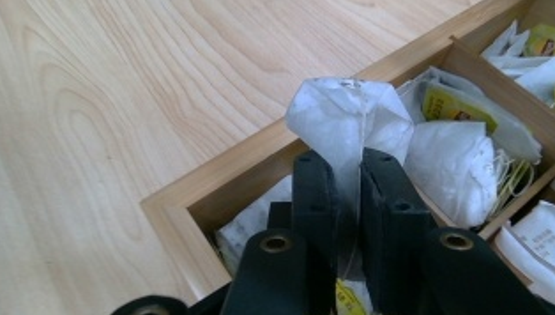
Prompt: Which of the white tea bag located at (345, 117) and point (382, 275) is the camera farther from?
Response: The white tea bag located at (345, 117)

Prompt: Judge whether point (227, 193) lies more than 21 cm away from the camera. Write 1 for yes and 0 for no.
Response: 0

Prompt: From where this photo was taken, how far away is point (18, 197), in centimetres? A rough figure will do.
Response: 22 cm

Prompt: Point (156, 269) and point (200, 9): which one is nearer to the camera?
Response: Point (156, 269)

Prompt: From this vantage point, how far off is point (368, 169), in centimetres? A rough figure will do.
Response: 9 cm

